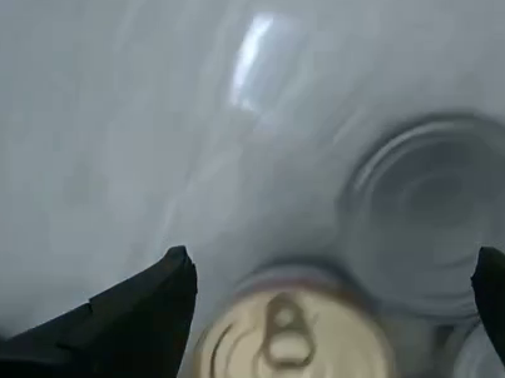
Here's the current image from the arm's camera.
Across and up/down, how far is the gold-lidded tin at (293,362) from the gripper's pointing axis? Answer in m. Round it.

0.01 m left, 0.06 m down.

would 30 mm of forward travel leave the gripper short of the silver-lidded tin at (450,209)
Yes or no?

Yes.

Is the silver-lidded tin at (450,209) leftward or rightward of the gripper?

Right.

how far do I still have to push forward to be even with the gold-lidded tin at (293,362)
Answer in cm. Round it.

Around 4 cm.

